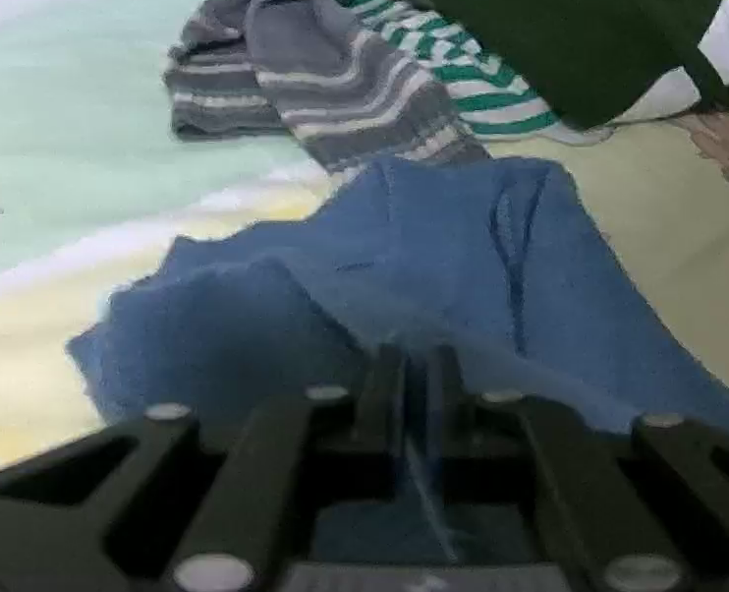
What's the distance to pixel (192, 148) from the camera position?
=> ~0.380m
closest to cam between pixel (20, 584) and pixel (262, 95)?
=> pixel (20, 584)
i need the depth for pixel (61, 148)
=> ~0.373m
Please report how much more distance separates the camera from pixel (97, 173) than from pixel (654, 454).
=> ~0.277m
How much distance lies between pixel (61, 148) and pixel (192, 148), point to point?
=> ~0.075m
